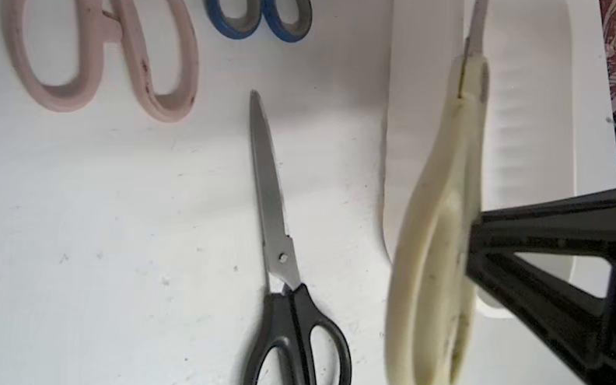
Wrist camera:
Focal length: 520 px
farther target (the point at (141, 15), the point at (358, 177)) = The point at (358, 177).
extra camera distance the point at (535, 17) compared to the point at (47, 251) = 0.180 m.
the point at (149, 195) depth estimate = 0.238 m.
depth to the point at (130, 204) = 0.233 m.
camera depth of the point at (244, 149) = 0.271 m.
